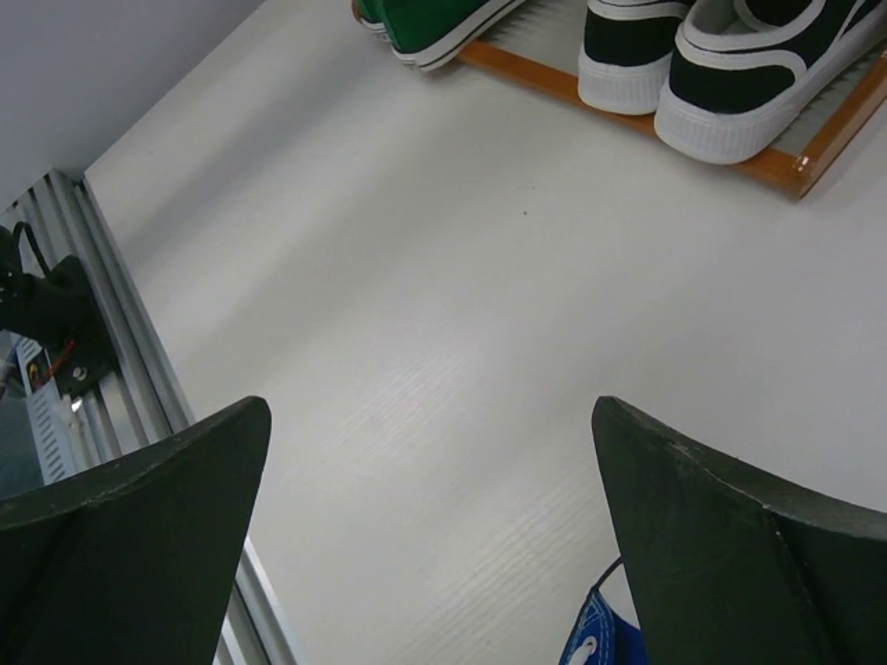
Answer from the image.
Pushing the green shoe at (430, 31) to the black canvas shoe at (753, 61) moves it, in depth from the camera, closer
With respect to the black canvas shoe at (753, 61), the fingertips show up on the left side of the frame.
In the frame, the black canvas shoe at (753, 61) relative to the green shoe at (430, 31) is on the right.
